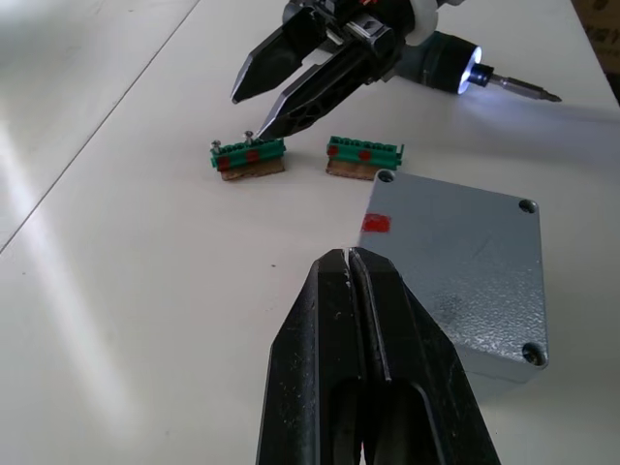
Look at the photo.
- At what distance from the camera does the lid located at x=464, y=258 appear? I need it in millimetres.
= 154
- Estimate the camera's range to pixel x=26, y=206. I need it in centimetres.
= 25.1
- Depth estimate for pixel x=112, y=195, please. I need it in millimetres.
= 255
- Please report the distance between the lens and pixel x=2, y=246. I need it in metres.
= 0.231
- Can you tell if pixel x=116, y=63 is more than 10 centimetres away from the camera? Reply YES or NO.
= YES
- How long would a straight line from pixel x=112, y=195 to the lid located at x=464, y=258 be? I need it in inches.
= 8.8
